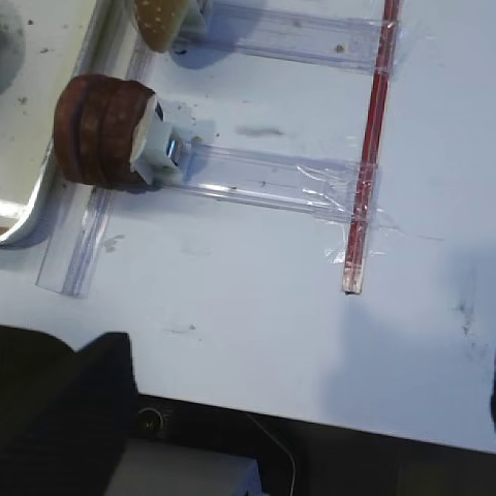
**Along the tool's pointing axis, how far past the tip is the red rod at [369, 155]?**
Around 233 mm

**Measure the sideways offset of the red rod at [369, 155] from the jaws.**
Right 38 mm

